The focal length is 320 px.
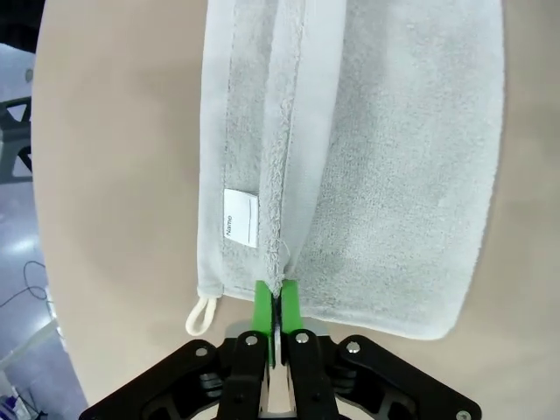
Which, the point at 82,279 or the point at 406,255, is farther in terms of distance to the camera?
the point at 82,279

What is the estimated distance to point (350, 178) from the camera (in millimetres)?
162

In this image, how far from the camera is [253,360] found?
3.66 inches

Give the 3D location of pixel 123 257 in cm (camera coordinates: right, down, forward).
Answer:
(-11.4, 3.1, 21.3)

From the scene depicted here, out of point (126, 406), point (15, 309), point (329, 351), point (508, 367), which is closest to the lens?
point (126, 406)

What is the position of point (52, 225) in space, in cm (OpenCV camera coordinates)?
(-19.3, 0.9, 22.2)

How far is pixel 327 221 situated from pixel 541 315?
0.177 metres

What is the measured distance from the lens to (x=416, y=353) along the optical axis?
7.45 inches

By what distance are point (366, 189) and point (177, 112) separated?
0.118 m

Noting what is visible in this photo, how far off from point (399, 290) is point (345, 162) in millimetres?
81

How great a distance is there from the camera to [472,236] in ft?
0.523

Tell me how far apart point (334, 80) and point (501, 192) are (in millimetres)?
116

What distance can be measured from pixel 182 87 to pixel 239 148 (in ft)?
0.175

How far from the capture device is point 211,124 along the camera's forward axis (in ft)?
0.558

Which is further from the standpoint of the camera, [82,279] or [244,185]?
[82,279]

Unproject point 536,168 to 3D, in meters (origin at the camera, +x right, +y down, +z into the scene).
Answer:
(0.155, -0.028, 0.145)

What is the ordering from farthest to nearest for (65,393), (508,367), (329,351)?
(65,393) > (508,367) > (329,351)

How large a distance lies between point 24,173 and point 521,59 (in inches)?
60.31

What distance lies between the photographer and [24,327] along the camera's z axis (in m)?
1.671

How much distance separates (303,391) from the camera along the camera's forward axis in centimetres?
7.9

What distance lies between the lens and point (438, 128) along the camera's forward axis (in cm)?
14.8

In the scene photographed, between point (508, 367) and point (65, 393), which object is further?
point (65, 393)

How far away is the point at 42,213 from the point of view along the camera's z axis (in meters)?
0.221
